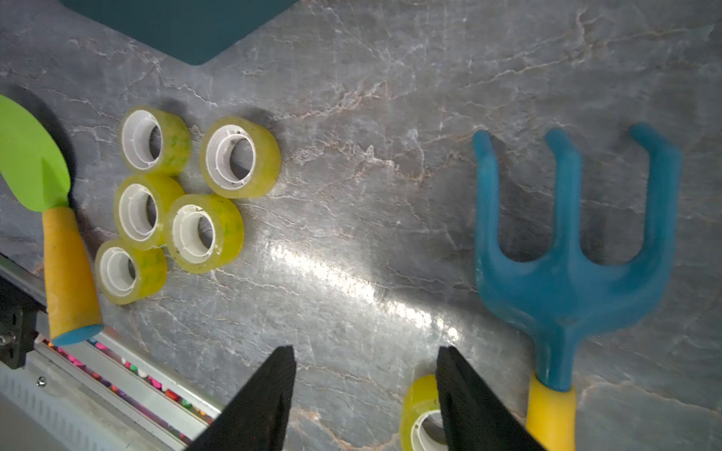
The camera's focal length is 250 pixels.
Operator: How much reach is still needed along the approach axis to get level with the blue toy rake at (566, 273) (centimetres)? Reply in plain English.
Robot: The blue toy rake at (566, 273) lies ahead of the gripper tips, along the gripper axis, by 2.5 centimetres.
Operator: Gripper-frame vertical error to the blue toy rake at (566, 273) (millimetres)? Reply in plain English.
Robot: The gripper's vertical error to the blue toy rake at (566, 273), expressed in its own frame, is 21 millimetres up.
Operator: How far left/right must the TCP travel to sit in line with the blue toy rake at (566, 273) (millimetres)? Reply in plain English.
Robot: Centering the tool tip on the blue toy rake at (566, 273) calls for a sideways translation of 86 millimetres to the right.
